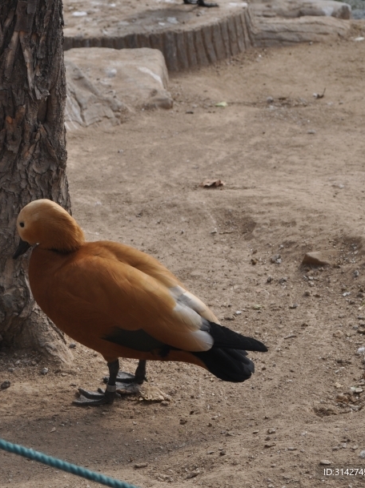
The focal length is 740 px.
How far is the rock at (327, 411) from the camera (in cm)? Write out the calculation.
Edges: (314, 412), (336, 409)
Real span: about 10.3 cm
Span in the image = sqrt((336 - 314)^2 + (412 - 409)^2) = 22 px
Depth = focal length * real span / span in the image = 740 * 10.3 / 22 = 346.5 cm
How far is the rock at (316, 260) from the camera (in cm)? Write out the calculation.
Edges: (301, 264), (331, 261)
Real span: about 18.9 cm
Span in the image = sqrt((331 - 301)^2 + (264 - 261)^2) = 30 px
Depth = focal length * real span / span in the image = 740 * 18.9 / 30 = 466.2 cm
